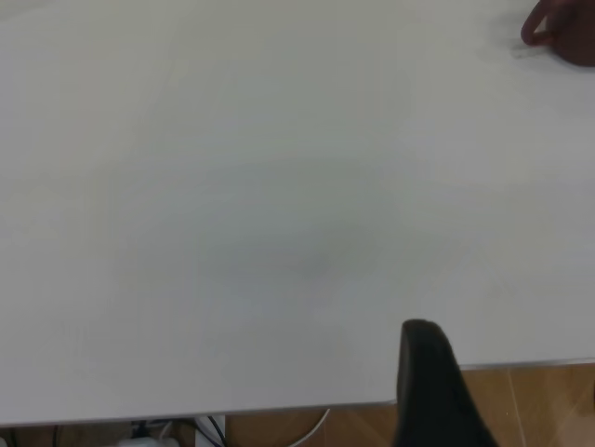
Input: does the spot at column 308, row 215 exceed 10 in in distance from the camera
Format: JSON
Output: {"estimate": true}
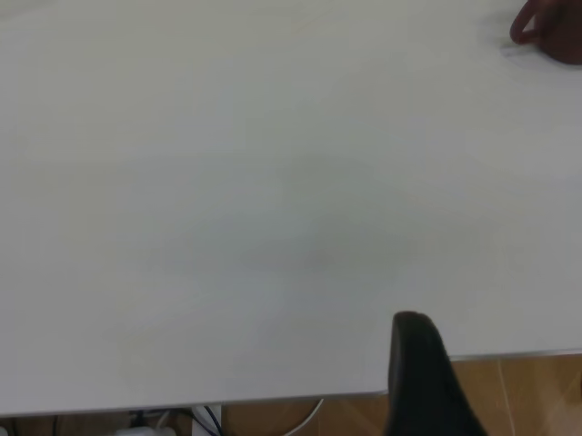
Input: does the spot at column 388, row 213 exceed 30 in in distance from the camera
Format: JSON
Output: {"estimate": false}
